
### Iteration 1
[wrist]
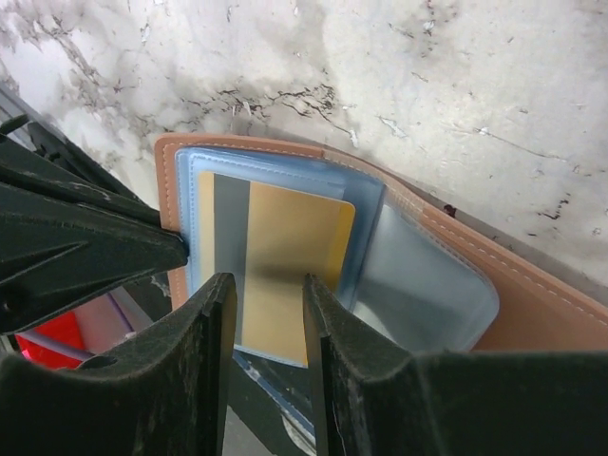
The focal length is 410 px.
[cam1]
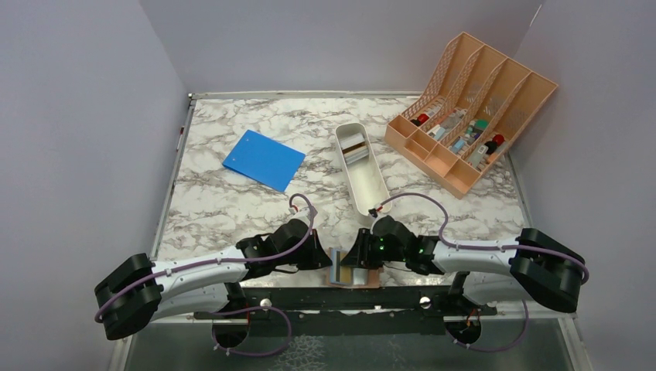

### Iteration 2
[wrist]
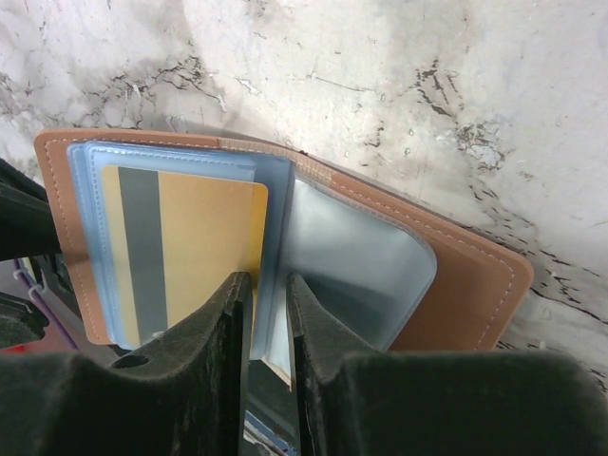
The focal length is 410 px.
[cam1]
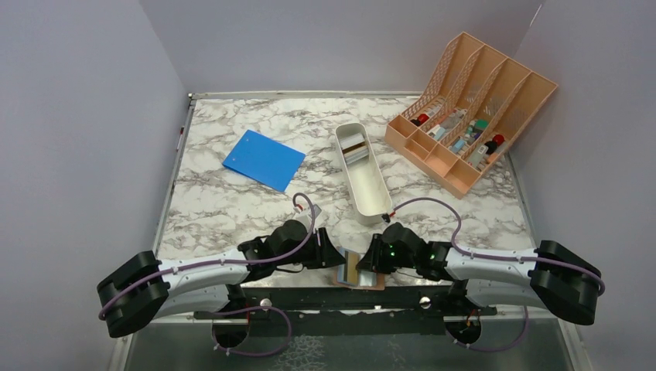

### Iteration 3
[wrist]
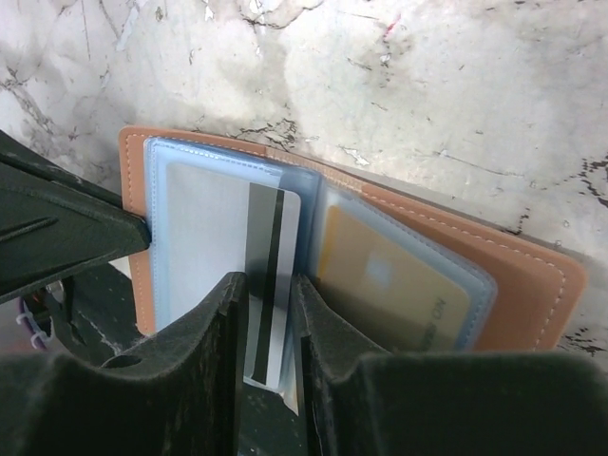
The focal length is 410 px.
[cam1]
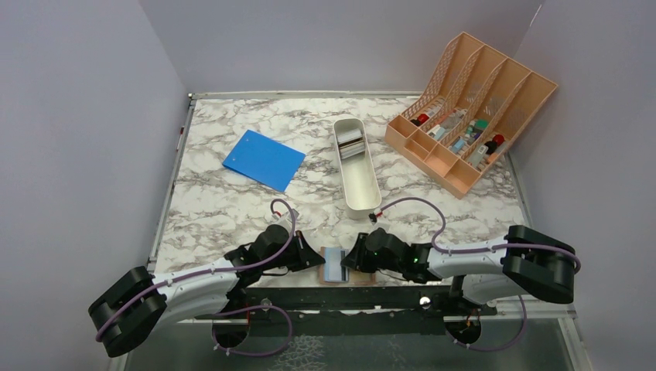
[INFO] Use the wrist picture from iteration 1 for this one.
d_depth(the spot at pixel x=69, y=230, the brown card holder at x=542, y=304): 3 cm
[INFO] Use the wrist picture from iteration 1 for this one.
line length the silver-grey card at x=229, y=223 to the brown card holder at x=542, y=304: 10 cm
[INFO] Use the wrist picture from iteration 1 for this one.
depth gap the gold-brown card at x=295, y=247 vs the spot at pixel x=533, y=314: 3 cm
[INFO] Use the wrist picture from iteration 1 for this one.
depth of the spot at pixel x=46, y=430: 4 cm
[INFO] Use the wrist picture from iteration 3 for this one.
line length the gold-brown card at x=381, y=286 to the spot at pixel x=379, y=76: 6 cm
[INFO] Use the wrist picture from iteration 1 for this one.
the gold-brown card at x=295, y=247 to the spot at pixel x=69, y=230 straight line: 8 cm
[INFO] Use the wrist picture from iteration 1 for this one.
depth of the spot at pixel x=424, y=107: 12 cm
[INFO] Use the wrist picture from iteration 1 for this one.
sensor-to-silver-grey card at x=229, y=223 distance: 14 cm
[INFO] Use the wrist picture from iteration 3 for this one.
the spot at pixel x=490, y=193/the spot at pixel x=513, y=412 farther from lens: the spot at pixel x=490, y=193
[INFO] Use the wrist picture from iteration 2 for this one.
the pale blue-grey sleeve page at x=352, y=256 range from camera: 13 cm
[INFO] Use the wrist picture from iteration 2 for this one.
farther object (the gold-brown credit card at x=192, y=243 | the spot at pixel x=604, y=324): the gold-brown credit card at x=192, y=243
